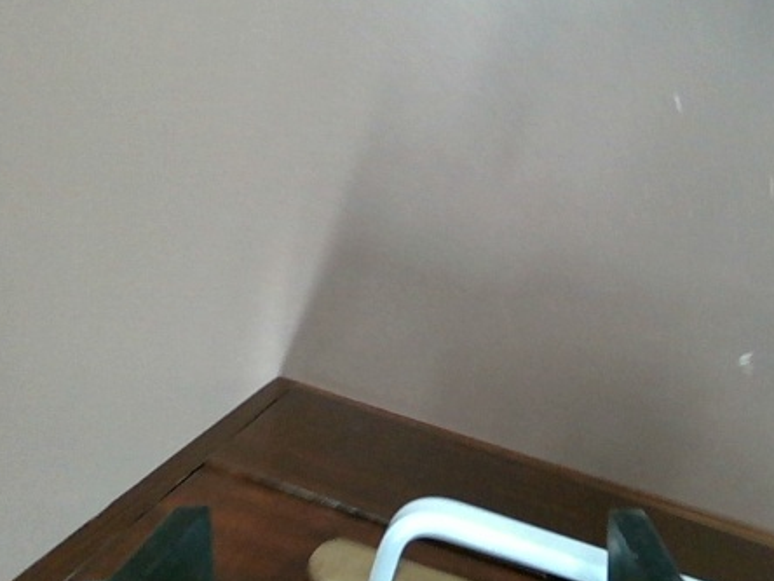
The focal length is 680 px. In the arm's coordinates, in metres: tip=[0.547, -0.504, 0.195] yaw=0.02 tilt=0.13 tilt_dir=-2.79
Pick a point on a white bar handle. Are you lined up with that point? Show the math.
White bar handle: at (490, 534)
Going straight down, the gripper lands at: (481, 355)
Offset right in the image ≈ 0.016 m
Offset up in the image ≈ -0.020 m
Image right, in the arm's axes = (cos(yaw), sin(yaw)) = (cos(0.02), sin(0.02)) = (1.000, 0.020)
Image up, in the arm's axes = (-sin(yaw), cos(yaw)) = (-0.020, 1.000)
Move = offset right · image right + offset up · image up = 0.016 · (1.000, 0.020) + (-0.020) · (-0.020, 1.000) = (0.016, -0.020) m
Target = tip + move = (0.547, -0.504) + (0.016, -0.020) = (0.563, -0.524) m
Length of the move = √(0.016² + (-0.020)²) = 0.026 m
Lined up (within 0.02 m)? 0.026 ≥ 0.02, so no
